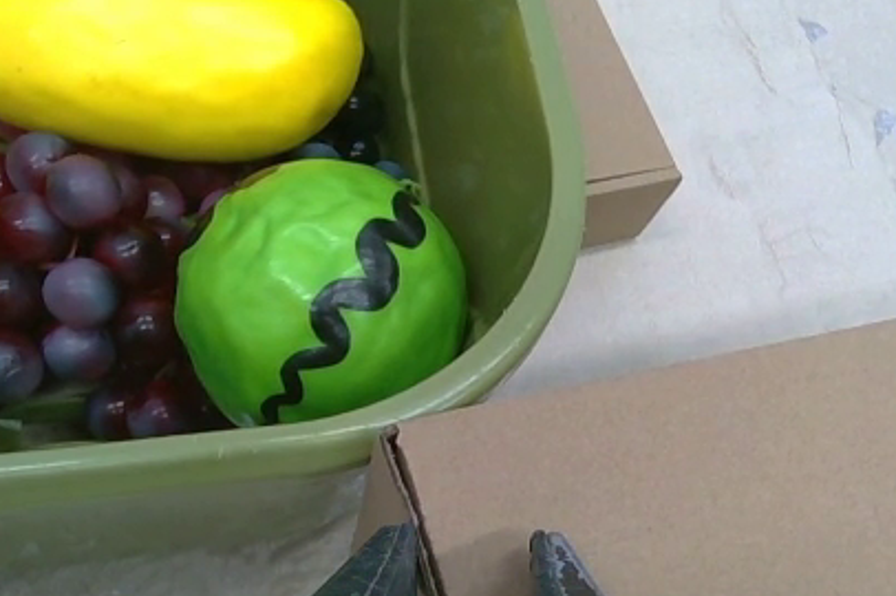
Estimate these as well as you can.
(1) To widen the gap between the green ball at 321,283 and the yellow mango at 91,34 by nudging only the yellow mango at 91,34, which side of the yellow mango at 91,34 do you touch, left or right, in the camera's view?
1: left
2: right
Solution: 2
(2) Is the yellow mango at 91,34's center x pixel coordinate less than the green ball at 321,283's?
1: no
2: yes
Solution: 2
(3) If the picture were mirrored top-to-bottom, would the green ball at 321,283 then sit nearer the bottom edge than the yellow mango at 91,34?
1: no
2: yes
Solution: 1
